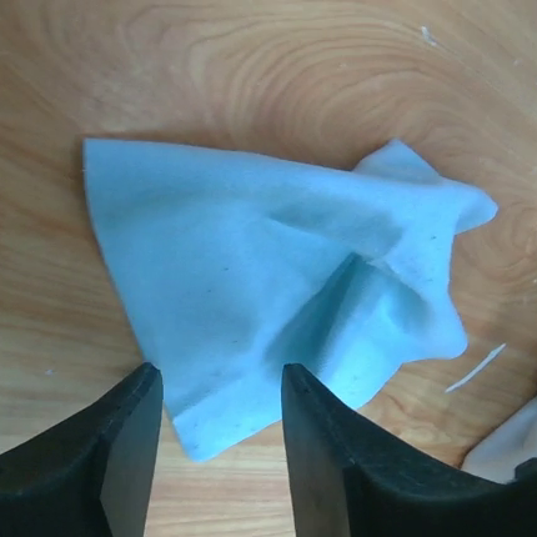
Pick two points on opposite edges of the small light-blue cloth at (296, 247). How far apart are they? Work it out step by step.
Real size ≈ 10.3 cm
Edge pixels: (125, 307), (473, 187)
Size in the image = √((473 - 125)² + (307 - 187)²) = 368 px
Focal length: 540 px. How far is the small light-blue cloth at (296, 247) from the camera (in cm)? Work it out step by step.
Depth = focal length × real size / size in the image = 540 × 10.3 / 368 = 15.1 cm
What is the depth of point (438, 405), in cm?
22.9
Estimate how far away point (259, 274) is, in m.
0.145
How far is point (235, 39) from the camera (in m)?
0.118
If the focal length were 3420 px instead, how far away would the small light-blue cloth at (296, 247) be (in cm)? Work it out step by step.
Depth = focal length × real size / size in the image = 3420 × 10.3 / 368 = 95.7 cm
